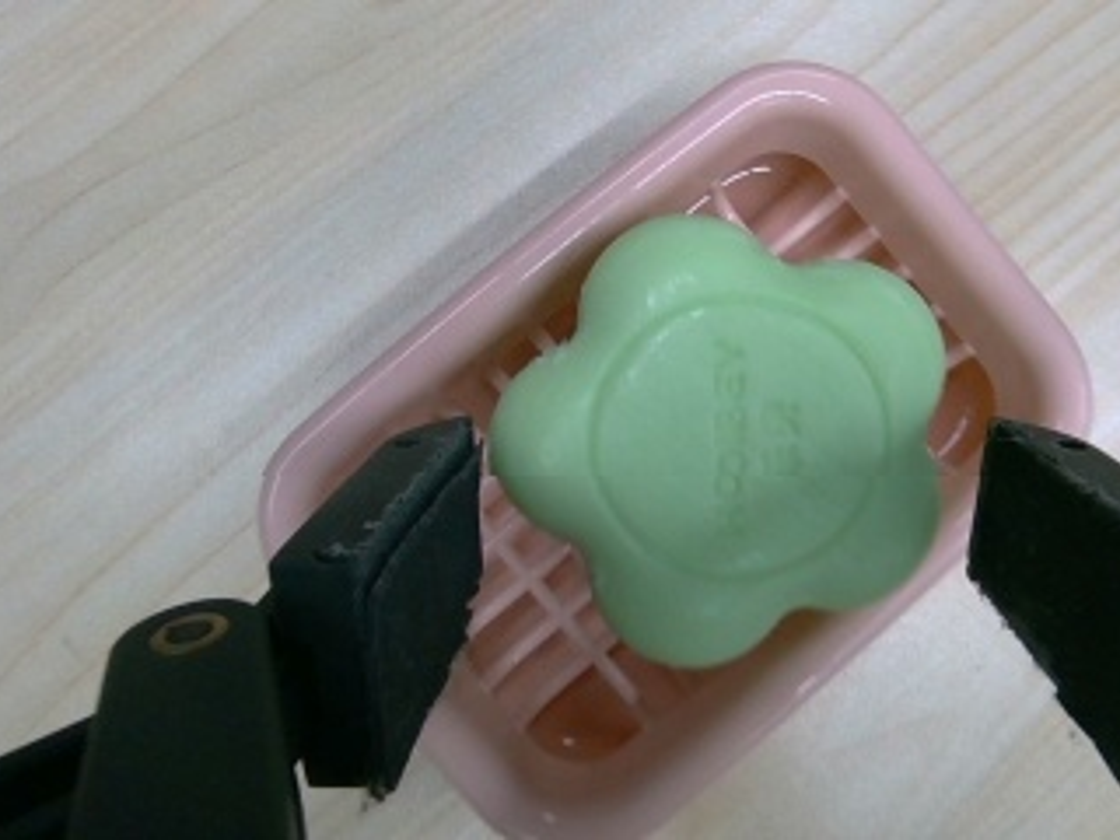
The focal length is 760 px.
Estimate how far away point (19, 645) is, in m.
0.14
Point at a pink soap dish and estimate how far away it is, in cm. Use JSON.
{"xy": [582, 736], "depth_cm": 13.1}
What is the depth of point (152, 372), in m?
0.14
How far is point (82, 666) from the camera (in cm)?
14.1
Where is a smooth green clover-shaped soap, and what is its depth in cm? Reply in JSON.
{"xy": [708, 449], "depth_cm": 10.0}
